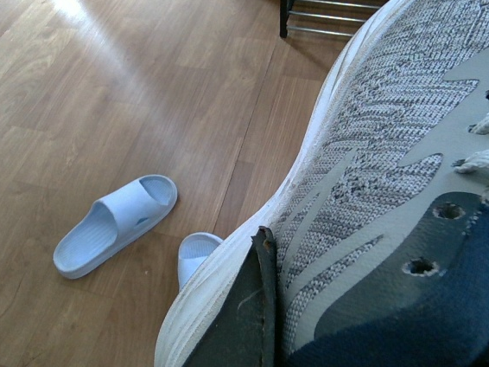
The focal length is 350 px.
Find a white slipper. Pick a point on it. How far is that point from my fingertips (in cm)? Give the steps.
Where the fingertips would meet: at (274, 235), depth ≈ 10.2 cm
White slipper: at (124, 215), depth ≈ 59.0 cm
Forward = object depth − fingertip depth = 59.0 − 10.2 = 48.8 cm
Right of the fingertips ≈ -21.4 cm
Down from the fingertips ≈ 6.8 cm
Distance = √(forward² + right² + down²) = √(48.8² + (-21.4)² + 6.8²) = 53.7 cm
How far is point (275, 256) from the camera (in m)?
0.085
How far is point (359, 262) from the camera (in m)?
0.068
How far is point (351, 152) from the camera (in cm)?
9.7
